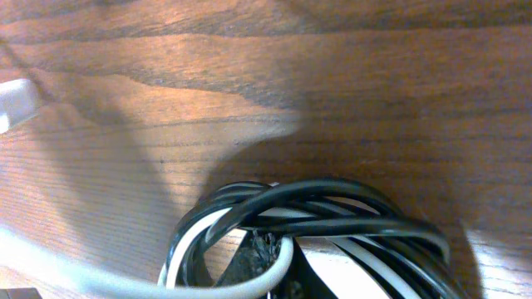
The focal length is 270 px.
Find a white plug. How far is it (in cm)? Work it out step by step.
Location: (12, 105)
Edge pixels: (19, 79), (19, 123)
Apparent span = 123 - 79 = 44 px
Actual span ≈ 2.2 cm
Distance = focal length * actual span / apparent span = 270 * 2.2 / 44 = 13.5 cm
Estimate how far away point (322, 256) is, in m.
0.091
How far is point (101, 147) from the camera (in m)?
0.125
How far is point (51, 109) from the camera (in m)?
0.134
